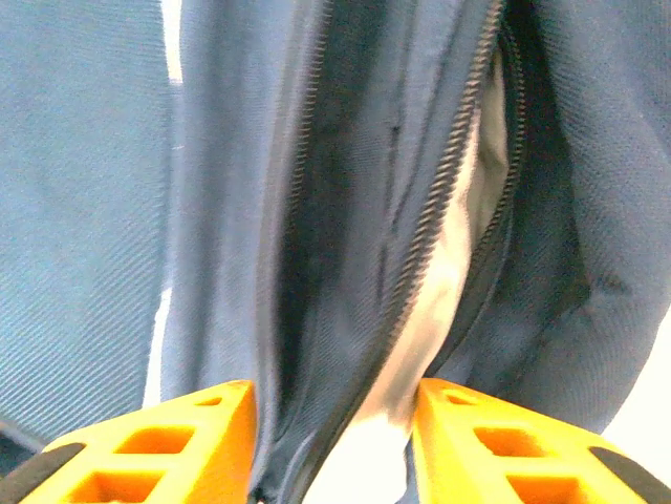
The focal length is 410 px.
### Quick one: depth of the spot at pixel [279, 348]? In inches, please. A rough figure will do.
3 inches

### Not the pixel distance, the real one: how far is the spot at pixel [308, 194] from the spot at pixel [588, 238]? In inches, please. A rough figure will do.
2 inches

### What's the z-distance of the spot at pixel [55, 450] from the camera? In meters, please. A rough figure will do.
0.06 meters

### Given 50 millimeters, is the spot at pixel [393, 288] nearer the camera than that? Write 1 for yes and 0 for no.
0

